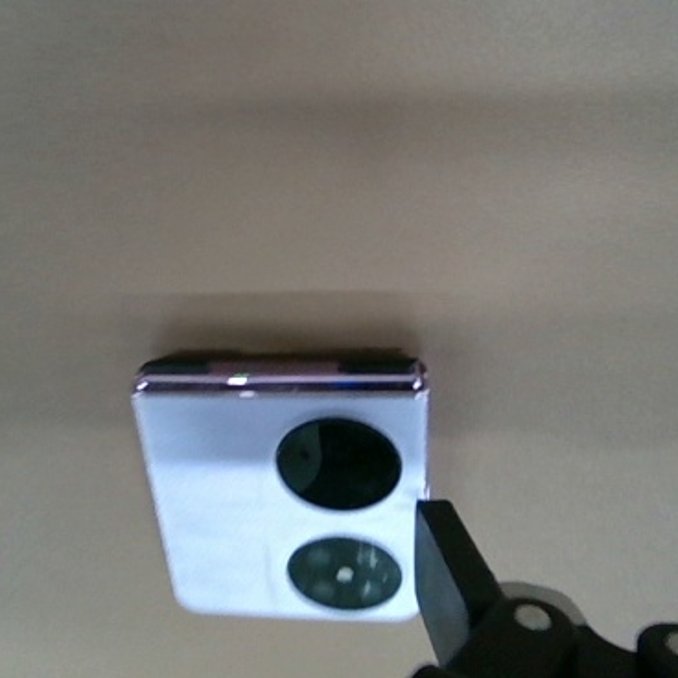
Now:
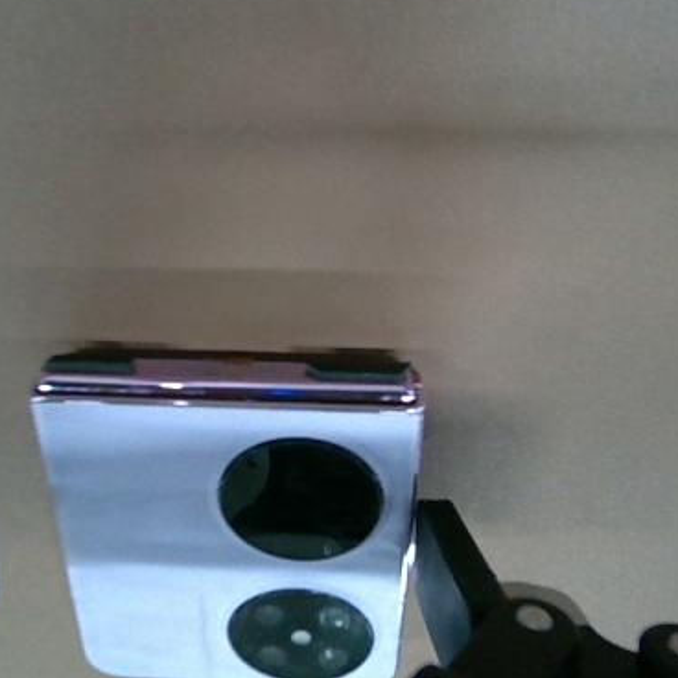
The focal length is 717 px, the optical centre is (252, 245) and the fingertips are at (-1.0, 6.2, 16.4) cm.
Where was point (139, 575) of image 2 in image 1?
[216, 529]
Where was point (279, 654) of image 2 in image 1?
[327, 589]
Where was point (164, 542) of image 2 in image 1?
[235, 502]
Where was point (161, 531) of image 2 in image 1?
[232, 493]
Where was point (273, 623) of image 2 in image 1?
[322, 564]
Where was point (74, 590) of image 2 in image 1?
[166, 542]
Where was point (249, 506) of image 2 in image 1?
[299, 470]
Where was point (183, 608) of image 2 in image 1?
[251, 554]
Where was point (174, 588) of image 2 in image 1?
[243, 538]
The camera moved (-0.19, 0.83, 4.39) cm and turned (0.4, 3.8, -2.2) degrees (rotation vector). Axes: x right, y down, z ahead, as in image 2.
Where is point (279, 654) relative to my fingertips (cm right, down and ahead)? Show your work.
In image 1: (327, 589)
Lens distortion: small
With the camera's turn undone = (327, 589) rotated by (-0.4, -3.8, 2.2) degrees = (266, 595)
Disparity in y = 595 - 654 = -59 px
Pixels from centre = 595 - 245 = 350 px
Depth = (focal length * move down - pixels from centre * move ahead) / disparity = (717 * 0.83 - 350 * 4.39) / (-59) = (595.11 - 1536.5) / (-59) = -941.39 / (-59) = 16.0 cm
Right of the camera = (x - centre x) * depth / focal length = (279 - 252) * 16.0 / 717 = 0.6 cm
Down from the camera = (y - centre y) * depth / focal length = (654 - 245) * 16.0 / 717 = 9.1 cm
Offset = (right, down, depth) - fingertips = (0.6, 9.1, 16.0) - (-1.0, 6.2, 16.4) = (1.6, 2.9, -0.4) cm
Between the fingers? no
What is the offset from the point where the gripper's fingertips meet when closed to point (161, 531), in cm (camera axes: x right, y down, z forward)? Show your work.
In image 1: (232, 493)
Lens distortion: small
With the camera's turn undone = (232, 493) rotated by (-0.4, -3.8, 2.2) degrees = (174, 498)
Disparity in y = 498 - 531 = -33 px
Pixels from centre = 498 - 245 = 253 px
Depth = (focal length * move down - pixels from centre * move ahead) / disparity = (717 * 0.83 - 253 * 4.39) / (-33) = (595.11 - 1110.67) / (-33) = -515.56 / (-33) = 15.6 cm
Right of the camera = (x - centre x) * depth / focal length = (161 - 252) * 15.6 / 717 = -2.0 cm
Down from the camera = (y - centre y) * depth / focal length = (531 - 245) * 15.6 / 717 = 6.2 cm
Offset = (right, down, depth) - fingertips = (-2.0, 6.2, 15.6) - (-1.0, 6.2, 16.4) = (-1.0, 0.0, -0.8) cm
Between the fingers? yes
